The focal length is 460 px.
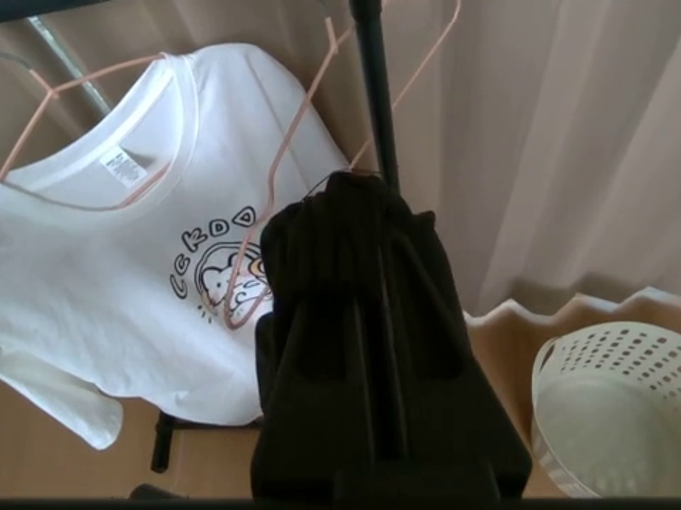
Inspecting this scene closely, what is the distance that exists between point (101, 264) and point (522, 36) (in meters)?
0.567

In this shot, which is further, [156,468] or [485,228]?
[156,468]

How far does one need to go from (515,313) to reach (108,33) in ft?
3.994

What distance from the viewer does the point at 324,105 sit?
25.40 inches

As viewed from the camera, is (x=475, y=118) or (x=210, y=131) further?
(x=475, y=118)

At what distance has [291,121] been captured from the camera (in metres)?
0.602

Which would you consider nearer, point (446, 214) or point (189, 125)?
point (189, 125)

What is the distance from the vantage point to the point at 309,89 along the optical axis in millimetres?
607

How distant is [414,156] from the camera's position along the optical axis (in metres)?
0.819

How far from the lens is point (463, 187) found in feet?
2.908

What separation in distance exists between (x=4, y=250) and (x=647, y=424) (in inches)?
53.05

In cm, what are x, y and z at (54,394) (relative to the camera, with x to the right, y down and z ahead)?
(-33.0, 16.2, 51.9)

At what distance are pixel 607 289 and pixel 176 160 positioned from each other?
118.5 cm

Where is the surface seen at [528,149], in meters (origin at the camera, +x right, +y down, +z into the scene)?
(0.293, -0.165, 0.729)

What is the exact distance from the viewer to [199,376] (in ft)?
2.425

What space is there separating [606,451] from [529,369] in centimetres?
25.4

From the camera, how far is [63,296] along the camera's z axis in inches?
19.00

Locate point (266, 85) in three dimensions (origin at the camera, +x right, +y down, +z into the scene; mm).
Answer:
(-89, -203, 550)

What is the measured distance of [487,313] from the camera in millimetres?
1365

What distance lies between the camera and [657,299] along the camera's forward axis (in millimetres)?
1297

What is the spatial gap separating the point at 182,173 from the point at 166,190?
2.7 cm

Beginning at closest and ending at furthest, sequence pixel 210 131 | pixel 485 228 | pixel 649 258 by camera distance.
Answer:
pixel 210 131 < pixel 485 228 < pixel 649 258

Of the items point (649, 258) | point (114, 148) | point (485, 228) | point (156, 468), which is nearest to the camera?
point (114, 148)
